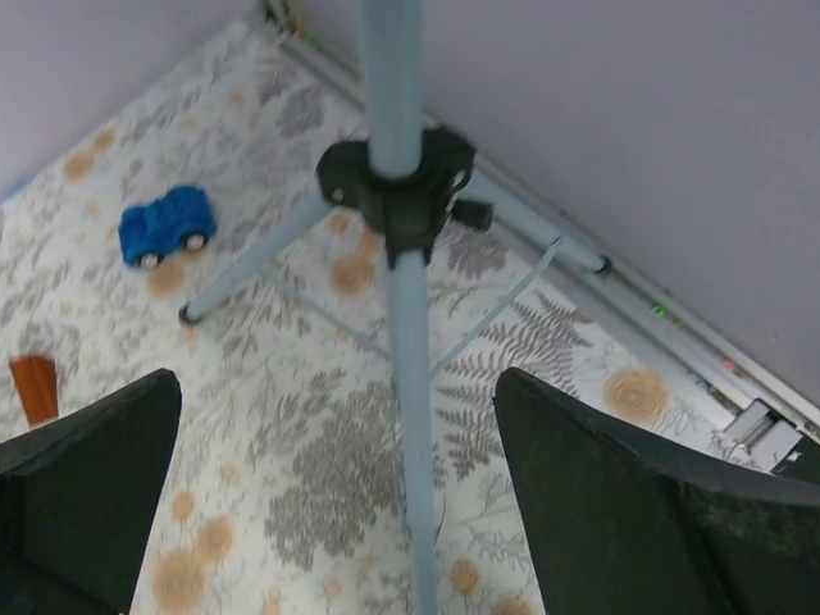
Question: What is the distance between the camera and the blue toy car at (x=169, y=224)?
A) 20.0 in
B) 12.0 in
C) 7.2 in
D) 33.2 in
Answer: A

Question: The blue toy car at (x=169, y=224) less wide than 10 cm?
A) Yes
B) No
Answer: A

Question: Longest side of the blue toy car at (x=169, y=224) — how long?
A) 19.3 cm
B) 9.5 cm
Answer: B

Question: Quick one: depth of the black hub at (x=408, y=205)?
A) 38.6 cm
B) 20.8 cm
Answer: B

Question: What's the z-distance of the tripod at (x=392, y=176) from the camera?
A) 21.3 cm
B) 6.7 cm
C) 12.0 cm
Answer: A

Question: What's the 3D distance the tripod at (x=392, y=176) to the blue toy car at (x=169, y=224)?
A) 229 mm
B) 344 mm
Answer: B

